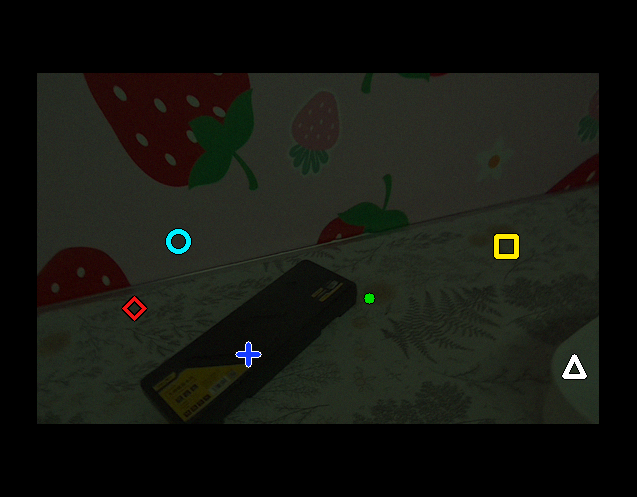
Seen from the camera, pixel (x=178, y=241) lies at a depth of 0.551 metres.
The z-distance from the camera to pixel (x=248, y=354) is 0.377 metres.
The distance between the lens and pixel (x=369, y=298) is 0.470 metres.
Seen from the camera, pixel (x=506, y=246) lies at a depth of 0.537 metres.
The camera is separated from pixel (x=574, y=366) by 0.323 metres.
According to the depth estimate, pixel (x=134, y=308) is 0.491 metres from the camera.
